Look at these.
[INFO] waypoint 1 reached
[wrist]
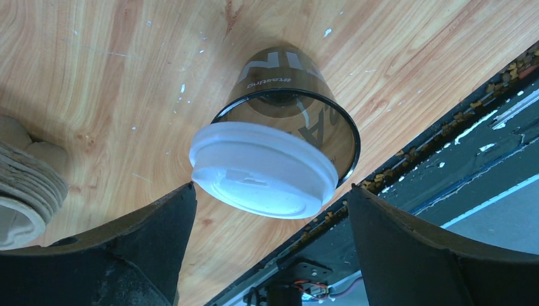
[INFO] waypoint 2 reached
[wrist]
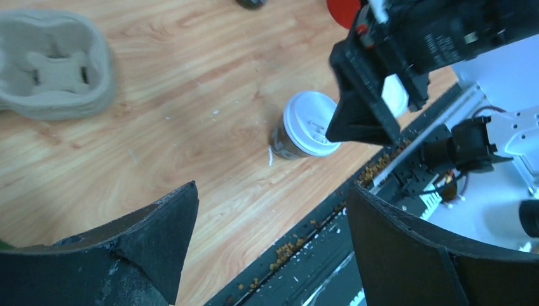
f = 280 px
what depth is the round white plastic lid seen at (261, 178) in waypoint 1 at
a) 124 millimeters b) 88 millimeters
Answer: a)
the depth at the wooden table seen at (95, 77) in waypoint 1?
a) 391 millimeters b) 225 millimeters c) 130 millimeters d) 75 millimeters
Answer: b)
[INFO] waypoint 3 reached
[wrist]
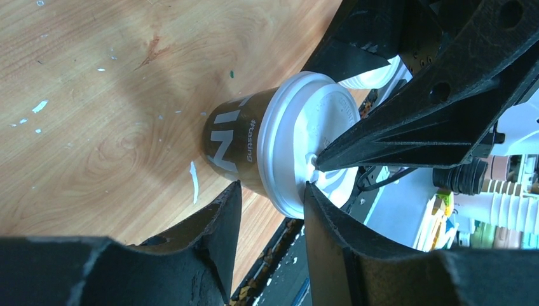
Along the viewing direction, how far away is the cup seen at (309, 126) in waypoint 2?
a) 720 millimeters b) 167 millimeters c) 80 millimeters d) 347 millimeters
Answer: d)
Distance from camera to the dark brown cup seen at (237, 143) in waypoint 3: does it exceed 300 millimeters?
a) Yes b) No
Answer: b)
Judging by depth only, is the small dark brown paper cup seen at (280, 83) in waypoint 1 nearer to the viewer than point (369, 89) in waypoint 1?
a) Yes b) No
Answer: a)
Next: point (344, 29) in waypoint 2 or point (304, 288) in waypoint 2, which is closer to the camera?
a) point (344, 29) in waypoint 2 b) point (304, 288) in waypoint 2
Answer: b)
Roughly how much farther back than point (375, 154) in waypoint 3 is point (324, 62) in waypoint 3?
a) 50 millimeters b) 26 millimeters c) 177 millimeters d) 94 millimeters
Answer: b)
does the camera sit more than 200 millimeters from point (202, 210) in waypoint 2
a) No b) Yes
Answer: b)
